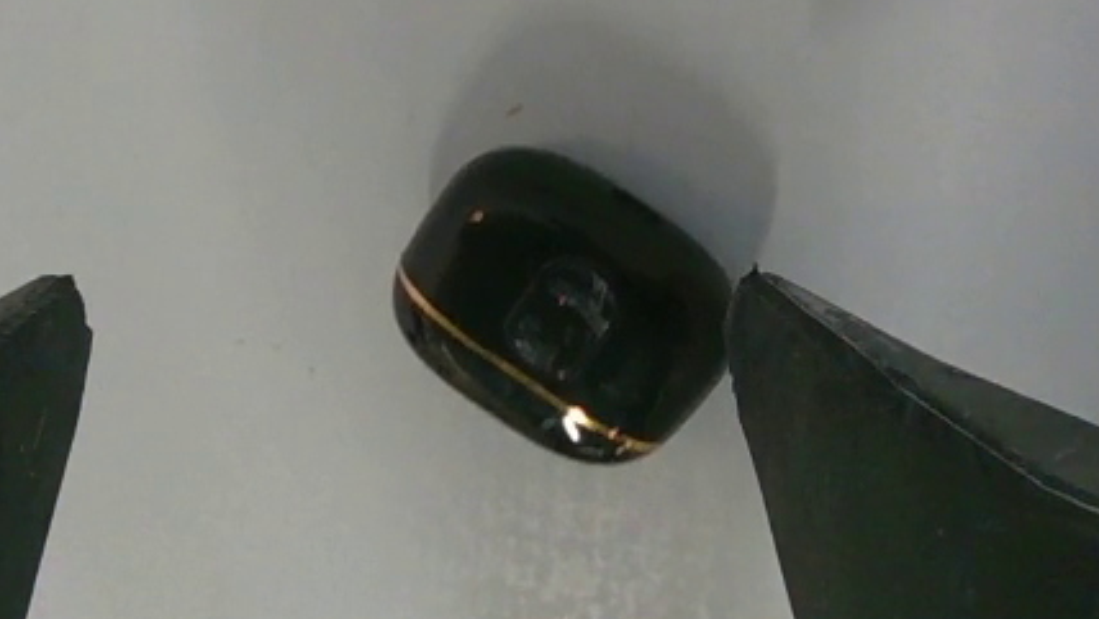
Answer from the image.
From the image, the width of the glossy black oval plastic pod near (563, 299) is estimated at 5.2 centimetres.
